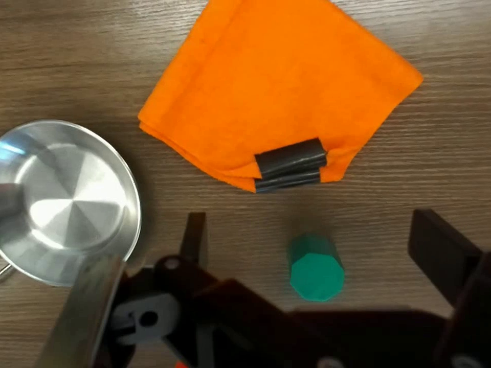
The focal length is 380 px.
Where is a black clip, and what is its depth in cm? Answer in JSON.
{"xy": [291, 164], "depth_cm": 28.0}
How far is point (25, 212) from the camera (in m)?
0.326
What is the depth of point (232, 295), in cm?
9.2
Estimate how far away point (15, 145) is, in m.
0.305
